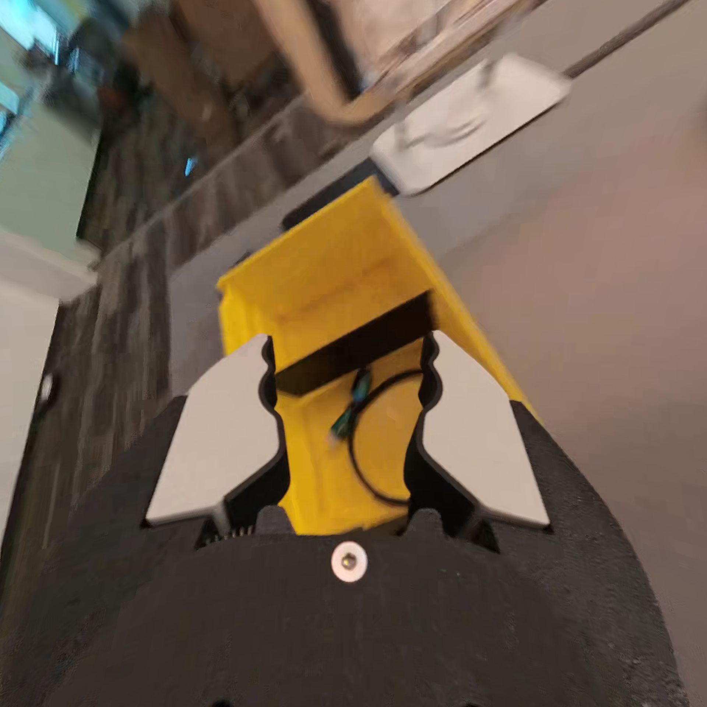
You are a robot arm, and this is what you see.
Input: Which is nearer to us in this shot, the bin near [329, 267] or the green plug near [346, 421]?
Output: Between the bin near [329, 267] and the green plug near [346, 421], the lens is nearest to the green plug.
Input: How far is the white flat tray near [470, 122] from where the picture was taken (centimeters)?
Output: The camera is separated from the white flat tray near [470, 122] by 40.4 cm.
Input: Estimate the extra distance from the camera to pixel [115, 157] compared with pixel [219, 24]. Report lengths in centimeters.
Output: The camera's distance to pixel [115, 157] is greater than its distance to pixel [219, 24] by 183.9 cm.
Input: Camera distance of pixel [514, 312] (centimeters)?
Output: Pixel [514, 312] is at a depth of 30.0 cm.
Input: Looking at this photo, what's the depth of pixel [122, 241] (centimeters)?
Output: In camera coordinates, pixel [122, 241] has a depth of 270.4 cm.
